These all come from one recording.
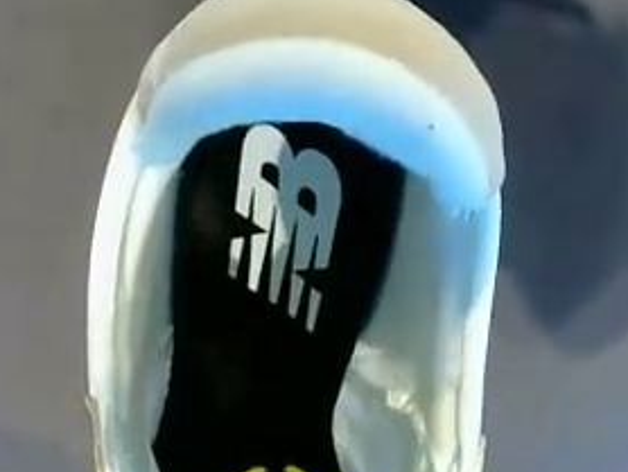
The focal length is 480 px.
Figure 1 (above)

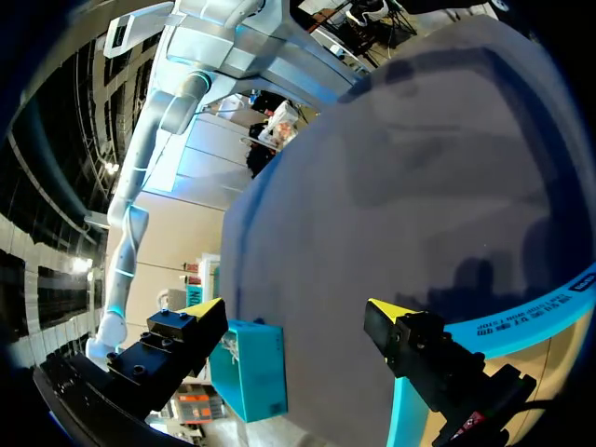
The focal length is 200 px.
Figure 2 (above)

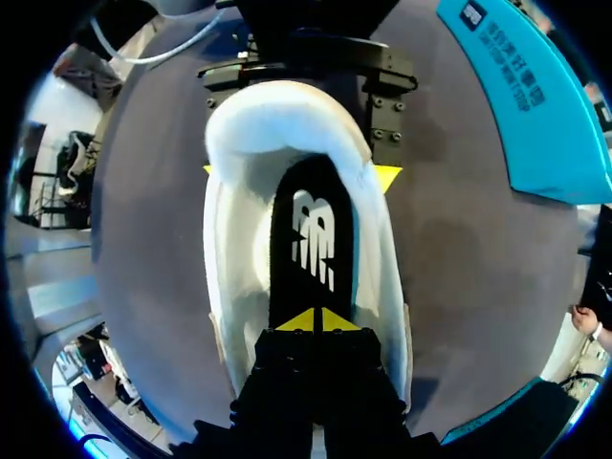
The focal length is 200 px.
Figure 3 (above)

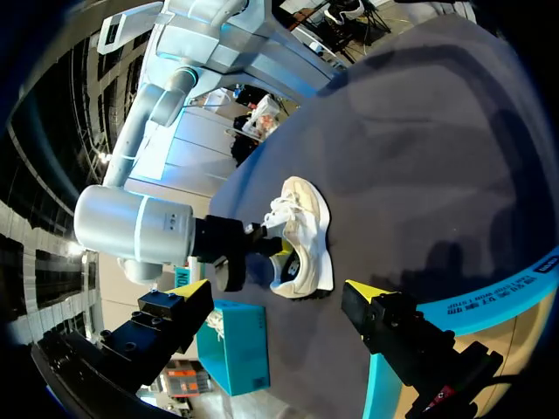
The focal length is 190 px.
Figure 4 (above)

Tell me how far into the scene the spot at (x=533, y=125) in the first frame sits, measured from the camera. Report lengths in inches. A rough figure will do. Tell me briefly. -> Roughly 7 inches.
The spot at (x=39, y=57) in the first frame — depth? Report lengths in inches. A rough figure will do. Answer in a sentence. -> The spot at (x=39, y=57) in the first frame sits about 6 inches away.
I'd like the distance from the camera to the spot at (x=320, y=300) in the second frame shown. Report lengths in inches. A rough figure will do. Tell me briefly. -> Approximately 17 inches.
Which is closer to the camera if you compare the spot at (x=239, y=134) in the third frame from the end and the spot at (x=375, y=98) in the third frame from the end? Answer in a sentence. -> Pretty sure it's the spot at (x=375, y=98) in the third frame from the end.
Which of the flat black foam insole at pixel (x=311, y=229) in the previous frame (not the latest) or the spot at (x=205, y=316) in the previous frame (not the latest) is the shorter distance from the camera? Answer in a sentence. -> The flat black foam insole at pixel (x=311, y=229) in the previous frame (not the latest) is closer to the camera.
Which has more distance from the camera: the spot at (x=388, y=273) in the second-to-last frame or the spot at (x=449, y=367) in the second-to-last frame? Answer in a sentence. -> The spot at (x=449, y=367) in the second-to-last frame, it's more distant.
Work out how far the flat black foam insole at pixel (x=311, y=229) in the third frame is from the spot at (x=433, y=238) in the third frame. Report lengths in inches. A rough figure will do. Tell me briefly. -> The distance is about 4 inches.
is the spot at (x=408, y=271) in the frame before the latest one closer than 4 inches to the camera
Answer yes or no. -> No
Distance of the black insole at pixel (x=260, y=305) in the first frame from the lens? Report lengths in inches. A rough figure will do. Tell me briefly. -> 5 inches from the camera.
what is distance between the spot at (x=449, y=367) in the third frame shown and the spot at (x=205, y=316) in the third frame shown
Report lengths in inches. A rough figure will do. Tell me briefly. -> Best guess: 11 inches.
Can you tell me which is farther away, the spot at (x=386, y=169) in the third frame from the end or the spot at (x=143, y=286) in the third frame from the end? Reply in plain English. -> The spot at (x=143, y=286) in the third frame from the end, I'd say.
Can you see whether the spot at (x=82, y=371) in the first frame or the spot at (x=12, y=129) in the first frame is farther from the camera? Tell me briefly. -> It's the spot at (x=82, y=371) in the first frame.
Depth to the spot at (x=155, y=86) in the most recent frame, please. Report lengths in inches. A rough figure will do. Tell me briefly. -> It's about 17 inches away.
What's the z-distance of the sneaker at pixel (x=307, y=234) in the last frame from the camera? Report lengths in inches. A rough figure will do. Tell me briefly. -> It's about 14 inches away.
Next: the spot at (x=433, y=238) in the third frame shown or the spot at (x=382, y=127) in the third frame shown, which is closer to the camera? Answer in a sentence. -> The spot at (x=382, y=127) in the third frame shown is in front.
